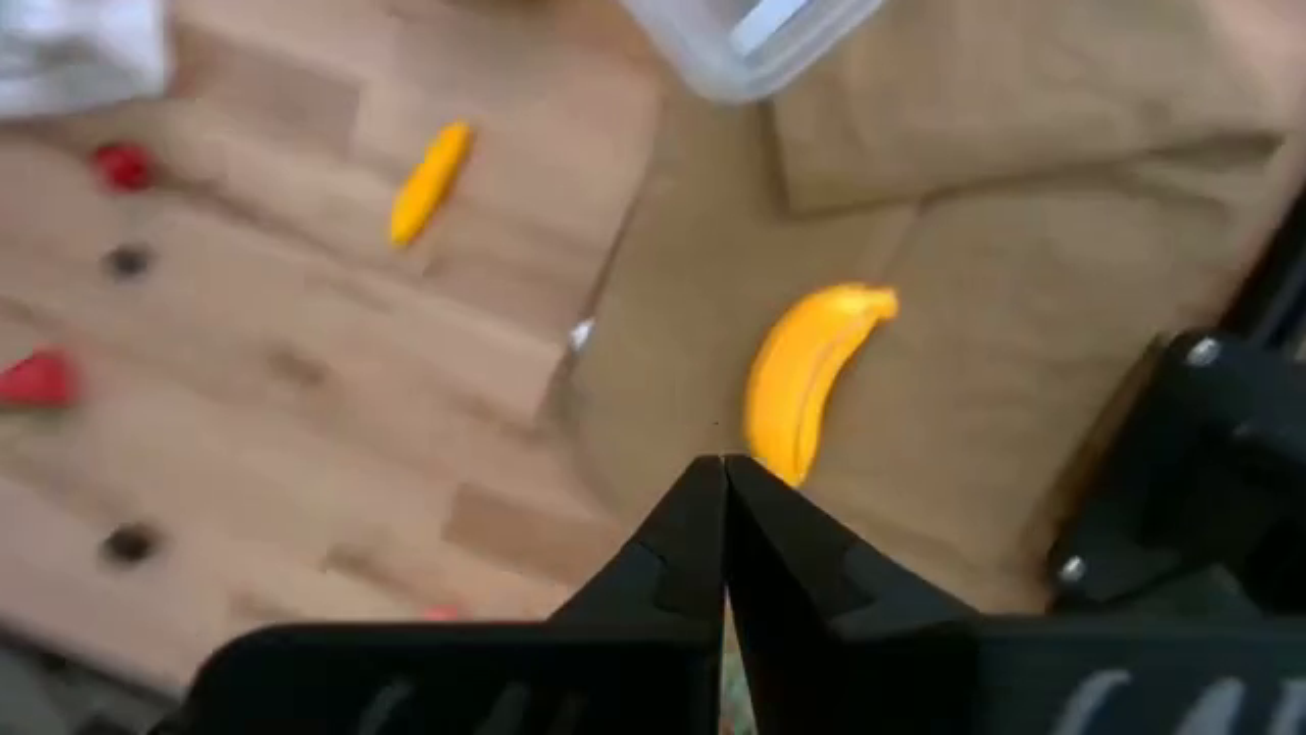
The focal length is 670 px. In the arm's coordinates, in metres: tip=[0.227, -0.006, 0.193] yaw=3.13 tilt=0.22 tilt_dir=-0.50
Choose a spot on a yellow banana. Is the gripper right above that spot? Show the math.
Yellow banana: at (800, 378)
Going straight down, the gripper lands at: (776, 298)
Gap right in the image ≈ 0.012 m
Gap up in the image ≈ -0.033 m
Image right, in the arm's axes = (cos(yaw), sin(yaw)) = (cos(3.13), sin(3.13)) = (-1.000, 0.012)
Image up, in the arm's axes = (-sin(yaw), cos(yaw)) = (-0.012, -1.000)
Move = gap right × image right + gap up × image up = 0.012 × (-1.000, 0.012) + (-0.033) × (-0.012, -1.000) = (-0.012, 0.033) m
Goal = tip + move = (0.227, -0.006) + (-0.012, 0.033) = (0.215, 0.027) m
Distance to move = √((-0.012)² + 0.033²) = 0.035 m
Lined up (within 0.02 m)? 0.035 ≥ 0.02, so no
